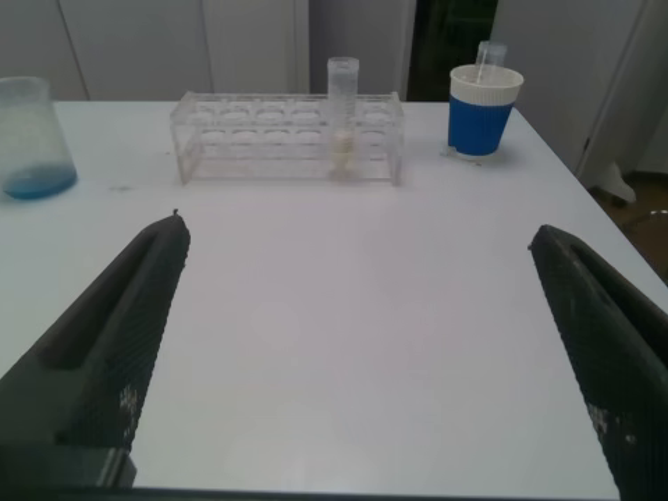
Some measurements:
- How far is the surface at (x=237, y=149) from where the picture was taken?
- 47.9 centimetres
- Distance of the surface at (x=439, y=132) from the lens?
- 59.3 centimetres
- Which is the closer of the two, the surface at (x=409, y=408) or the surface at (x=578, y=88)?
- the surface at (x=409, y=408)
- Tell me the distance from the camera to the surface at (x=247, y=397).
- 28.1 centimetres
- Does the surface at (x=57, y=128) lie farther from the camera than the surface at (x=164, y=454)?
- yes
